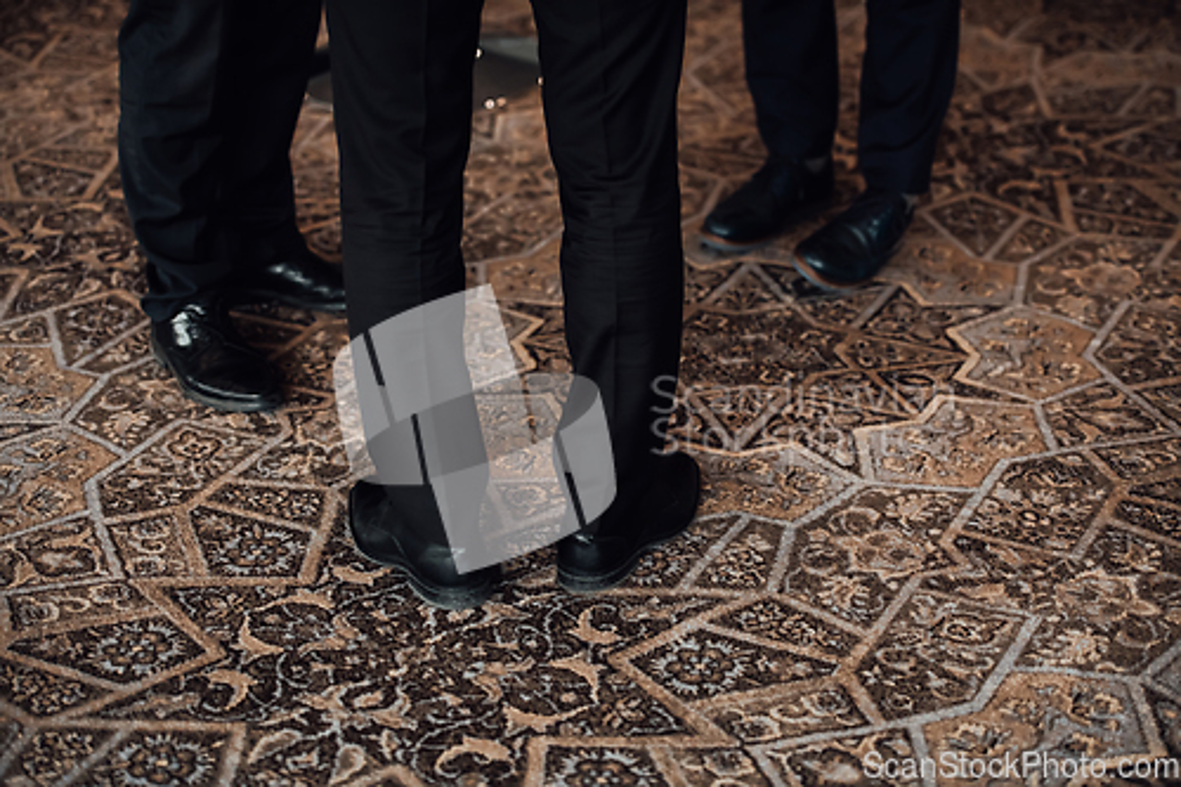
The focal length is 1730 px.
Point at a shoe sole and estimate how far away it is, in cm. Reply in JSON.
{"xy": [416, 582], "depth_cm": 253.0}
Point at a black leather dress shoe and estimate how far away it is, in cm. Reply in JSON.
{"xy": [416, 544], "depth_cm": 250.7}
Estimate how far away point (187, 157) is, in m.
2.867
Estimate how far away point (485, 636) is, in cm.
247.7
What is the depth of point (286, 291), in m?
3.219
